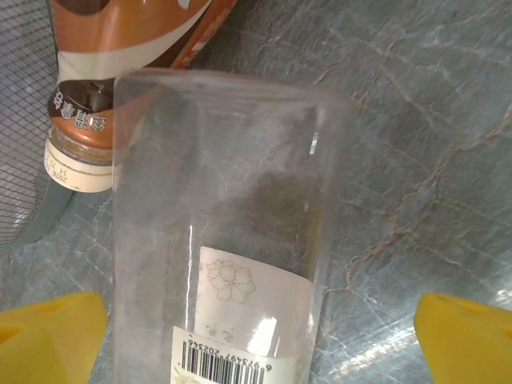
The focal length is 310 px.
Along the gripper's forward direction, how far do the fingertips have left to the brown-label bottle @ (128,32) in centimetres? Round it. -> 3
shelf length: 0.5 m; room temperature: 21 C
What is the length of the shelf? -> 0.5 m
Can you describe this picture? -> A clear container with a barcode label sits between two yellow gripper fingers, with a brown and orange bottle and a mesh object at the upper left on a grey-green veined surface.
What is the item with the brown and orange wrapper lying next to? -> a clear plastic container
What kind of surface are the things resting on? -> They are on a grey-green, marble-look surface with pale and brown veins.
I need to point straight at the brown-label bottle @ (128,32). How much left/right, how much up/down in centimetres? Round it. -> 4 to the left / 7 up
